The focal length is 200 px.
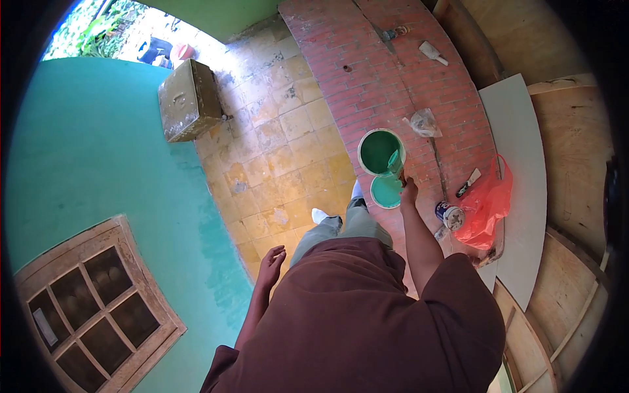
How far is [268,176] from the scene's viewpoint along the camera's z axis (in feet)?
4.758

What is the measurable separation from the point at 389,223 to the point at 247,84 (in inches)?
54.84

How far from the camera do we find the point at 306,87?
1208 millimetres

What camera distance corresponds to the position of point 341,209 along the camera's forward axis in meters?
1.412

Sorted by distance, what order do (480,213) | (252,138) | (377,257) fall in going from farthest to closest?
(252,138)
(480,213)
(377,257)

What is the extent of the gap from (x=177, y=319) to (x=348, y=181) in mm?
1444

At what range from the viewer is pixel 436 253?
0.391 meters

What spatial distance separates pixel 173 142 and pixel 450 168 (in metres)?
1.877

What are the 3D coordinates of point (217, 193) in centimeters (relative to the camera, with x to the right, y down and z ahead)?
(-81.5, -10.7, 158.4)

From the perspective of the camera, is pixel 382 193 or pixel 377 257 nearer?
pixel 377 257

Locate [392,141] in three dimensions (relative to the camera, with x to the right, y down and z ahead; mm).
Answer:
(386, -314, 877)

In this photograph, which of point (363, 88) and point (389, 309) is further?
point (363, 88)

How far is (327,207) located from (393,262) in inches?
37.92

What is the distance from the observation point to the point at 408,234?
0.498 m

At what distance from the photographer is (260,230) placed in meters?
1.579

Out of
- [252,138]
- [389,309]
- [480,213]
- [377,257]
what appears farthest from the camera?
[252,138]

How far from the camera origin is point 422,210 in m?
0.908

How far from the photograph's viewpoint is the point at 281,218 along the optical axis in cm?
151.2

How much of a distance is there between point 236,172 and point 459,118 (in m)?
1.549

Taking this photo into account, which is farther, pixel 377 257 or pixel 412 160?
pixel 412 160

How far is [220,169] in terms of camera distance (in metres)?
1.518

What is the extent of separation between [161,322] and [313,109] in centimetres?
164.9

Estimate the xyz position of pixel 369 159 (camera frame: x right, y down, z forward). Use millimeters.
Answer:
(271, -224, 917)
